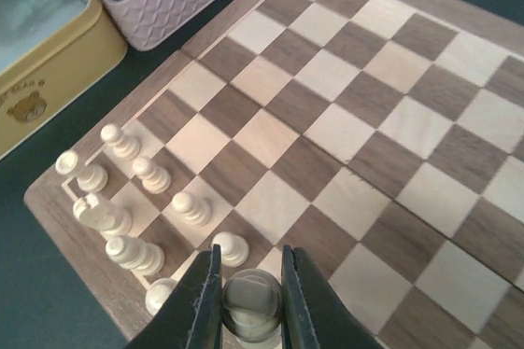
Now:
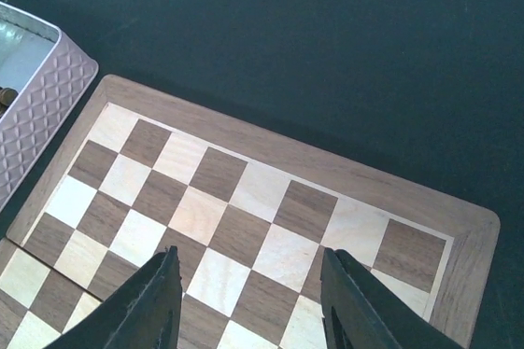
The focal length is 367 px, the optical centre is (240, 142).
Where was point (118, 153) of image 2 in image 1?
[313, 1]
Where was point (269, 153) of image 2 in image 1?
[484, 29]
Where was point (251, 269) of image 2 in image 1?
[455, 123]
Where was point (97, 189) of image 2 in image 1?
[286, 27]
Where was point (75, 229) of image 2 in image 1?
[258, 54]
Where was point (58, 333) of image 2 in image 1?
[228, 138]
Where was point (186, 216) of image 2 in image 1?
[384, 64]
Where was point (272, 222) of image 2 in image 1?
[482, 87]
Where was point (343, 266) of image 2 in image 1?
on the gripper
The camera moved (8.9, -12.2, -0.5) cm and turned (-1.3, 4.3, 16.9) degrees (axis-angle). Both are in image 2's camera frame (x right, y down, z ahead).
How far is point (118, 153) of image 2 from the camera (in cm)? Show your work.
Match in image 1: (313, 1)
Lens distortion: small
Corrected for the turn = (313, 1) rotated by (1.3, -4.3, -16.9) degrees = (240, -19)
Shift in y = -19 - 153 = -172 px
Pixels from centre = -19 - 142 = -161 px
Depth = (focal length * move down - pixels from centre * move ahead) / shift = (367 * (-12.2) - (-161) * (-0.5)) / (-172) = (-4477.4 - 80.5) / (-172) = -4557.9 / (-172) = 26.5 cm
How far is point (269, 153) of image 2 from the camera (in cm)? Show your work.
Match in image 1: (484, 29)
Lens distortion: small
Corrected for the turn = (484, 29) rotated by (1.3, -4.3, -16.9) degrees = (406, -35)
Shift in y = -35 - 153 = -188 px
Pixels from centre = -35 - 142 = -177 px
Depth = (focal length * move down - pixels from centre * move ahead) / shift = (367 * (-12.2) - (-177) * (-0.5)) / (-188) = (-4477.4 - 88.5) / (-188) = -4565.9 / (-188) = 24.3 cm
